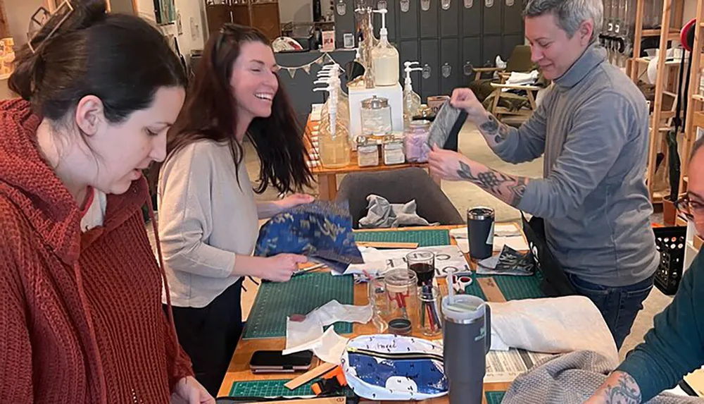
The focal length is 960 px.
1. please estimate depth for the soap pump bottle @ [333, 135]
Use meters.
3.90 m
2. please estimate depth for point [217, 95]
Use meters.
2.67 m
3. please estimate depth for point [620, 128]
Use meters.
2.59 m
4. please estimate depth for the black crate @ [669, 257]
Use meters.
4.16 m
